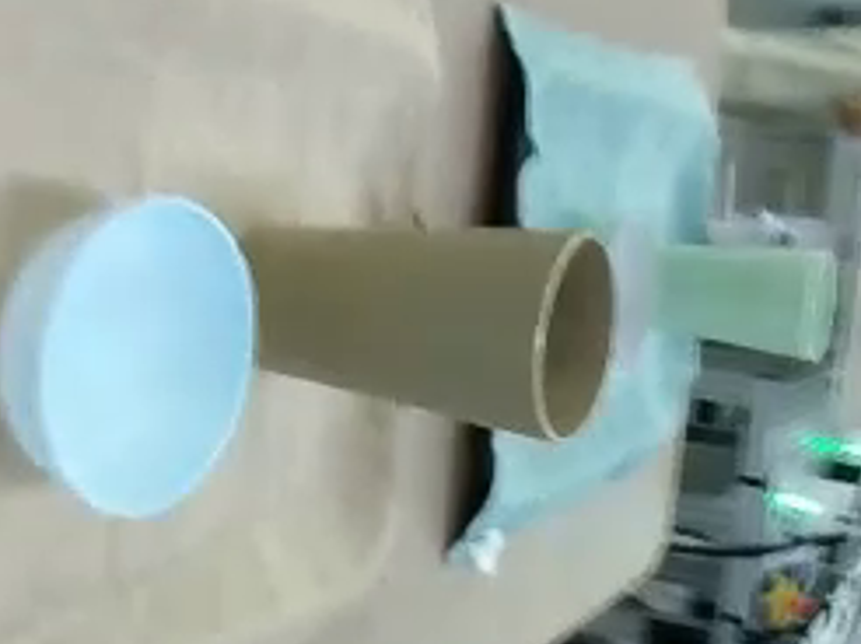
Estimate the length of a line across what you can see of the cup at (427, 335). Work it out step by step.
True size ≈ 7.0 cm
Edge pixels: (427, 232), (427, 407)
Size in the image = 407 − 232 = 175 px
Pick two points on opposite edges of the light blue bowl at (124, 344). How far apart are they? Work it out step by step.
True size ≈ 11.0 cm
Edge pixels: (126, 204), (126, 516)
Size in the image = 516 − 204 = 312 px
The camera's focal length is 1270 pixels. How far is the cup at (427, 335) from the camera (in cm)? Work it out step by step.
Depth = focal length × true size ÷ size in the image = 1270 × 7.0 ÷ 175 = 50.8 cm
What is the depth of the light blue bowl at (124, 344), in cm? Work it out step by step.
Depth = focal length × true size ÷ size in the image = 1270 × 11.0 ÷ 312 = 44.8 cm
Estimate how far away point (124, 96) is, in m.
0.470
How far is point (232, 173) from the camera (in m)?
0.543
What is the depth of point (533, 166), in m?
0.789
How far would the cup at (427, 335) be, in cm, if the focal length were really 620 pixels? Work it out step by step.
Depth = focal length × true size ÷ size in the image = 620 × 7.0 ÷ 175 = 24.8 cm
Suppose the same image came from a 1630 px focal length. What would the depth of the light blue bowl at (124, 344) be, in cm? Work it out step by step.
Depth = focal length × true size ÷ size in the image = 1630 × 11.0 ÷ 312 = 57.5 cm
